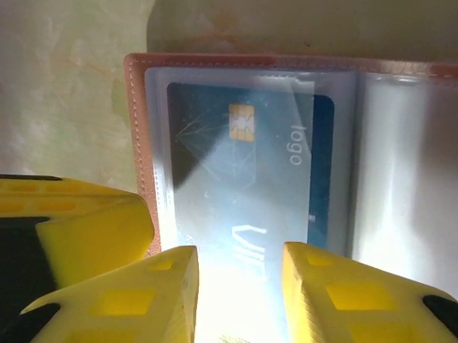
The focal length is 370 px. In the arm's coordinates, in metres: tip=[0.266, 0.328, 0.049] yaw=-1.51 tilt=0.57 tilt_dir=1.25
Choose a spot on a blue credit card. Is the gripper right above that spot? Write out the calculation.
Blue credit card: at (251, 150)
Going straight down, the gripper lands at: (274, 225)
Offset right in the picture ≈ -0.007 m
Offset up in the picture ≈ 0.023 m
Picture right, in the arm's axes = (cos(yaw), sin(yaw)) = (cos(-1.51), sin(-1.51)) = (0.061, -0.998)
Picture up, in the arm's axes = (-sin(yaw), cos(yaw)) = (0.998, 0.061)
Move = offset right × picture right + offset up × picture up = -0.007 × (0.061, -0.998) + 0.023 × (0.998, 0.061) = (0.023, 0.008) m
Target = tip + move = (0.266, 0.328) + (0.023, 0.008) = (0.289, 0.336) m
Distance to move = √(0.023² + 0.008²) = 0.024 m
Lined up (within 0.02 m)? 0.024 ≥ 0.02, so no
